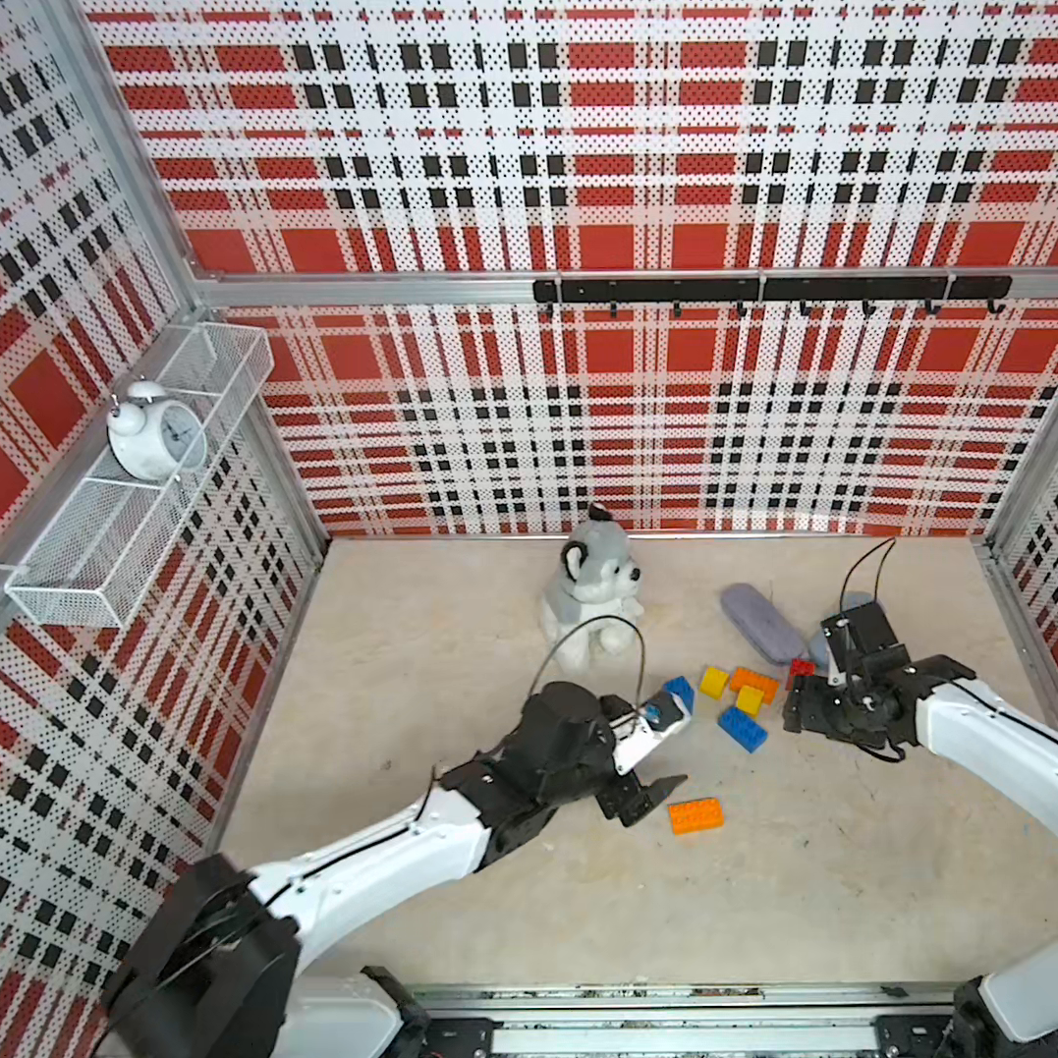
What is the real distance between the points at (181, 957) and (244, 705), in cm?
66.1
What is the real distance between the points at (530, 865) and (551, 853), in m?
0.029
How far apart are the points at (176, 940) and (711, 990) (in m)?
0.581
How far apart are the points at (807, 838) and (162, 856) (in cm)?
78.8
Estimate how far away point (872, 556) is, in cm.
75.8
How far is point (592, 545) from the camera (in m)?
0.937
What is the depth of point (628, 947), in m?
0.821
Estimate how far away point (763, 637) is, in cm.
106.4
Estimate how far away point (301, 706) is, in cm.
103.9
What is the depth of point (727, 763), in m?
0.970
